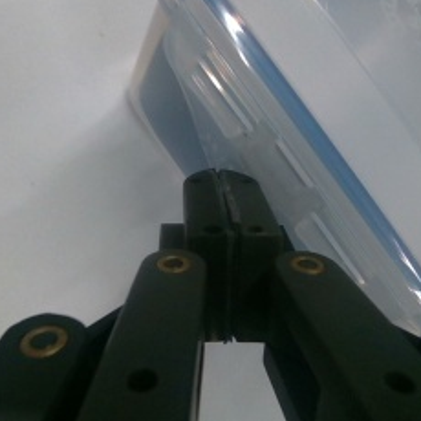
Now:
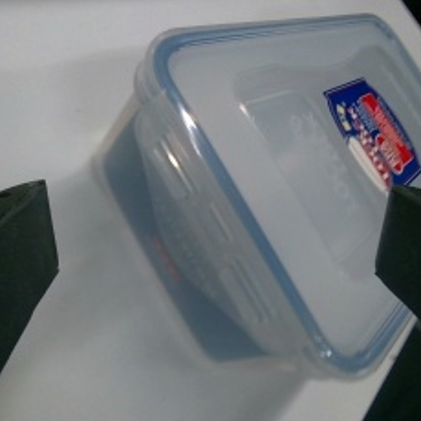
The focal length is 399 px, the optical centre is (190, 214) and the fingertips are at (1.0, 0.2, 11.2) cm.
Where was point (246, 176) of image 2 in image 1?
[319, 89]
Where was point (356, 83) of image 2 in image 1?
out of view
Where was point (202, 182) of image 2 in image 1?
[260, 110]
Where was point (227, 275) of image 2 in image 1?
[306, 229]
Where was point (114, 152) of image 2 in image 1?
[149, 83]
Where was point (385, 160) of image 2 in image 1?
out of view
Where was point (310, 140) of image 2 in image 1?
[409, 22]
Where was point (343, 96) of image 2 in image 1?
out of view
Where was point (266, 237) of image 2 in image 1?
[354, 173]
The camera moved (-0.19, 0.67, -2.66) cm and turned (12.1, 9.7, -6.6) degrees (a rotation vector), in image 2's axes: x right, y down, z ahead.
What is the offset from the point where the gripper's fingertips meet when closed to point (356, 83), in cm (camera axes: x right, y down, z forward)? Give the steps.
Match in image 1: out of view, so can't triangulate
Depth by eye ~ 18.1 cm
Right of the camera = (x - centre x) * depth / focal length = (356 - 190) * 18.1 / 399 = 7.5 cm
Down from the camera = (y - centre y) * depth / focal length = (83 - 214) * 18.1 / 399 = -5.9 cm
Offset = (right, down, depth) - fingertips = (7.5, -5.9, 18.1) - (1.0, 0.2, 11.2) = (6.5, -6.1, 6.9) cm
Between the fingers? no
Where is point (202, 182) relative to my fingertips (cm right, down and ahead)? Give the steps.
Match in image 1: (260, 110)
Lens distortion: small
Corrected for the turn = (260, 110) rotated by (-12.1, -9.7, 6.6) degrees = (197, 202)
Shift in y = 202 - 182 = 20 px
Pixels from centre = 202 - 214 = -12 px
Depth = (focal length * move down - pixels from centre * move ahead) / shift = (399 * 0.67 - (-12) * (-2.66)) / 20 = (267.33 - 31.92) / 20 = 235.41 / 20 = 11.8 cm
Right of the camera = (x - centre x) * depth / focal length = (202 - 190) * 11.8 / 399 = 0.4 cm
Down from the camera = (y - centre y) * depth / focal length = (182 - 214) * 11.8 / 399 = -0.9 cm
Offset = (right, down, depth) - fingertips = (0.4, -0.9, 11.8) - (1.0, 0.2, 11.2) = (-0.6, -1.1, 0.6) cm
Between the fingers? maybe
